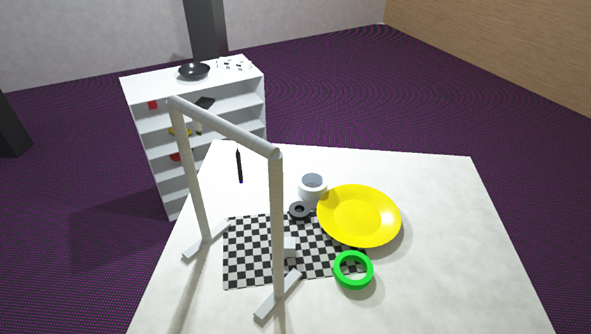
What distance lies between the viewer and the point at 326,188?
111.2cm

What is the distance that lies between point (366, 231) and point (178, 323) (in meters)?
0.568

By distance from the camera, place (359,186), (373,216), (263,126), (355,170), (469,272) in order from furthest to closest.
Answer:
(263,126) → (355,170) → (359,186) → (373,216) → (469,272)

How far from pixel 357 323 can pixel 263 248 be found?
0.321m

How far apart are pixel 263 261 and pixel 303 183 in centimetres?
33.1

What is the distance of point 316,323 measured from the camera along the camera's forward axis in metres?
0.810

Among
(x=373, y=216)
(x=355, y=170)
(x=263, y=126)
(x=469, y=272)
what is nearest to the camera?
(x=469, y=272)

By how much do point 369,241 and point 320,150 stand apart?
458 millimetres

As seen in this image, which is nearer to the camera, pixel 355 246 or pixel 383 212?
pixel 355 246

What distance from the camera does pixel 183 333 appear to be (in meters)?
0.787

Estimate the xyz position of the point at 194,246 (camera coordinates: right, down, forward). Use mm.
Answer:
(-285, 226, 955)

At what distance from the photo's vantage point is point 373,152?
51.89 inches

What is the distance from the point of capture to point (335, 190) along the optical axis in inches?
44.29

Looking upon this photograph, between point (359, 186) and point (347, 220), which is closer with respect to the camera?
point (347, 220)

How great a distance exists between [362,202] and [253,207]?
0.356 meters

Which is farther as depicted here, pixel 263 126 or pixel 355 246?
pixel 263 126

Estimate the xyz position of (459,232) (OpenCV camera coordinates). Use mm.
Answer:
(500, 199, 1028)

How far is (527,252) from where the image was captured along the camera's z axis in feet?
6.299

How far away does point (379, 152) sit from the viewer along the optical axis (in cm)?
131.5

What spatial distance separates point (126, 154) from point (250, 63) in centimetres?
133.8

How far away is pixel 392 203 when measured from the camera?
1.082m

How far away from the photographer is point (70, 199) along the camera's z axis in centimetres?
216.2

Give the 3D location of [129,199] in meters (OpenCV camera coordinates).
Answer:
(-1.070, 0.209, 2.172)
